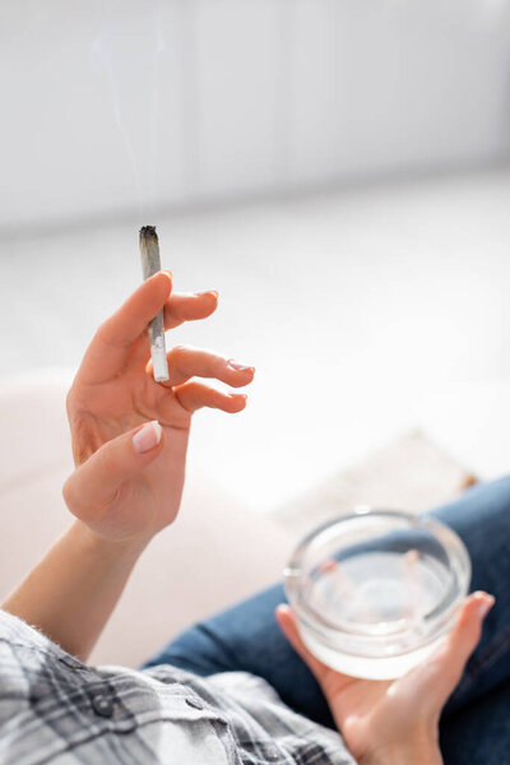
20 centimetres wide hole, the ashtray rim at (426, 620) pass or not yep
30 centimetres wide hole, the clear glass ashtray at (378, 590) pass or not yep
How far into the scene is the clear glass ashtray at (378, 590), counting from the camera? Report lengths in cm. ~78.2 centimetres
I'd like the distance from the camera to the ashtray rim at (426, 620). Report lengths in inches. ~28.3 inches
